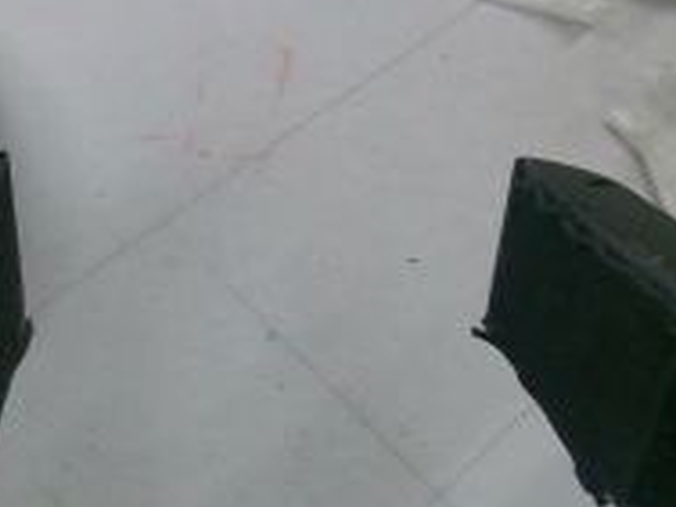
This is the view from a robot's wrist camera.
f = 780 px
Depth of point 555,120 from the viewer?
The depth of point 555,120 is 22.2 cm.
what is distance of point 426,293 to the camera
The depth at point 426,293 is 19.0 cm.
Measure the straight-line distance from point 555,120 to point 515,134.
Taking depth into account, point 555,120 and point 515,134 are 1.2 cm apart.
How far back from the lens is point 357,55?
Judging by eye, point 357,55 is 23.2 cm from the camera.
